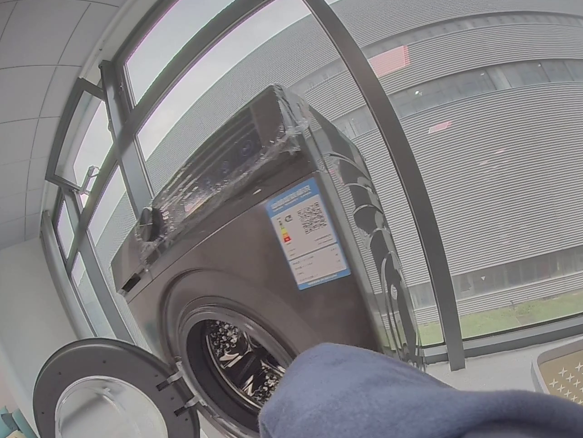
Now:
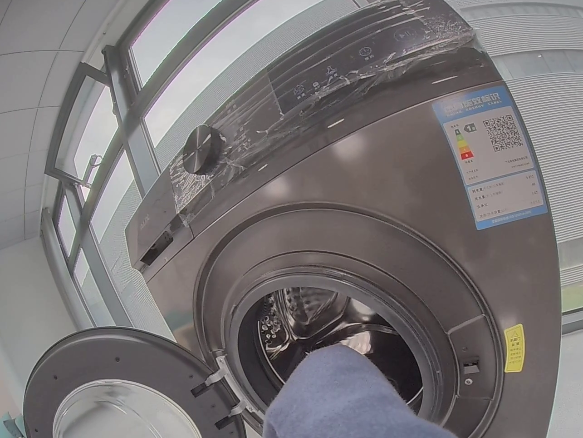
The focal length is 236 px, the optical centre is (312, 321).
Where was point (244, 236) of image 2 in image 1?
[181, 283]
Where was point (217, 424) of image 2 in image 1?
[175, 412]
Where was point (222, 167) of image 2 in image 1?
[161, 239]
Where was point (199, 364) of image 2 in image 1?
[163, 367]
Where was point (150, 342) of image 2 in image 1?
[127, 349]
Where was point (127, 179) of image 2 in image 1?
[120, 191]
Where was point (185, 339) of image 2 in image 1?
[154, 347]
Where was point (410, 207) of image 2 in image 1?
[260, 275]
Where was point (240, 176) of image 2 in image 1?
[172, 245]
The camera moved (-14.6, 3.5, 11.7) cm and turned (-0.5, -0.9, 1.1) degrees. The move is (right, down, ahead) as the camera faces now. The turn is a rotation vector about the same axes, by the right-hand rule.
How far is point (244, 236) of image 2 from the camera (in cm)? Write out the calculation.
Same point in image 1: (181, 283)
Lens distortion: too large to triangulate
Depth by eye ~ 26.6 cm
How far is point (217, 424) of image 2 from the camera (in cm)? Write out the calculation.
Same point in image 1: (175, 412)
Lens distortion: too large to triangulate
Depth by eye ~ 38.9 cm
